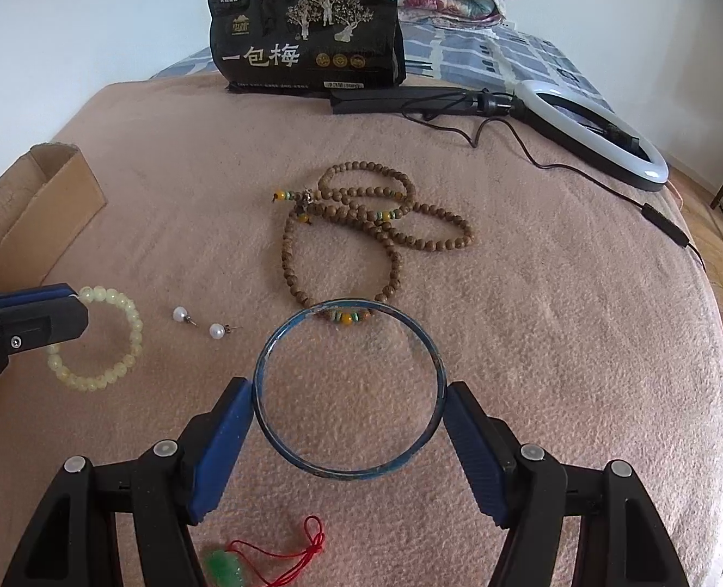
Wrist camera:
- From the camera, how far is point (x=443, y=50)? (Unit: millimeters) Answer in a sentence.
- From the viewpoint of this photo, point (x=443, y=50) is 562 millimeters away.
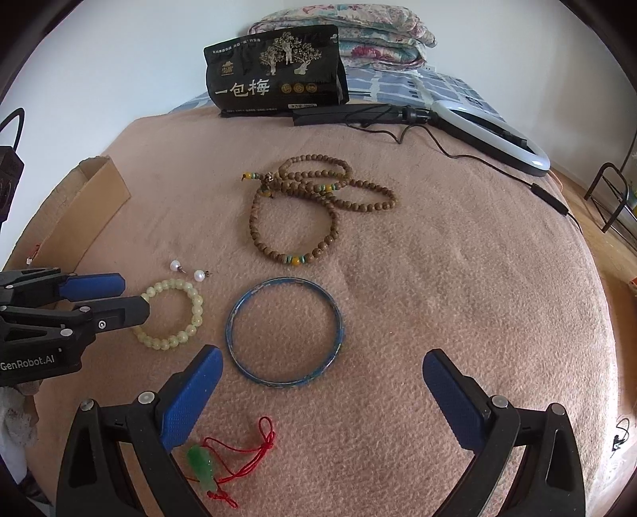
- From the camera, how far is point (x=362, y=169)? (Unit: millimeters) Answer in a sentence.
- From the viewpoint of this photo, point (x=362, y=169) is 234 millimeters away.
